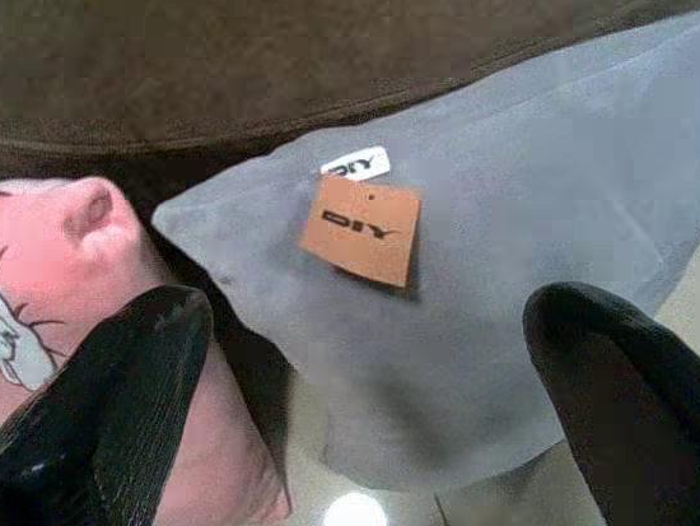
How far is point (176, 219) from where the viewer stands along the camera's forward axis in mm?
235

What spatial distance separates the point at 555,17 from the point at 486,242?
0.416ft

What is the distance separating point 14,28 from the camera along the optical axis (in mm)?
294

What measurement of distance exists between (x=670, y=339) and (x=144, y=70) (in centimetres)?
27.7

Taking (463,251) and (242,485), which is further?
(242,485)

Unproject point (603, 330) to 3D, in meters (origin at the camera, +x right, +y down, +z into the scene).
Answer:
(0.039, 0.010, 0.080)

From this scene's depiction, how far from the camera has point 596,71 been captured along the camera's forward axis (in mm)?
227

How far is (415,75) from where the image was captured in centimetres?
26.1

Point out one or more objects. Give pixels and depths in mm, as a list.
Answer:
- orange-brown cardboard tag [362,228]: 211 mm

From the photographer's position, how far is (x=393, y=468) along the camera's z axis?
347 mm

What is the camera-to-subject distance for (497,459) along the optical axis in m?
0.352

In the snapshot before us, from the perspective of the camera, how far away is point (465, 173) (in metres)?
0.221

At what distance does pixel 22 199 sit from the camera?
29.3cm

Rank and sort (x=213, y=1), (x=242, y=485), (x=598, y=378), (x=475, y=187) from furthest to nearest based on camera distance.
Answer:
(x=242, y=485) → (x=213, y=1) → (x=475, y=187) → (x=598, y=378)

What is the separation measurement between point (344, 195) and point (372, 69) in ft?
0.278

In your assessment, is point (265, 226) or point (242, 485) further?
point (242, 485)

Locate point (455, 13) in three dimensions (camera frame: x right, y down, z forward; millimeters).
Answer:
(52, -123, 255)
